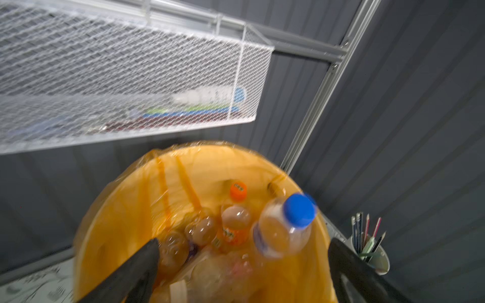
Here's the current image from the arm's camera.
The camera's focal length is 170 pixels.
[request] In the approach direction, what's the distance between the fingertips and the blue cap seen at [302, 218]?
[reply] approximately 3.8 inches
[request] Is the blue cap seen at [302, 218] leftward or rightward of the gripper?
[reply] right
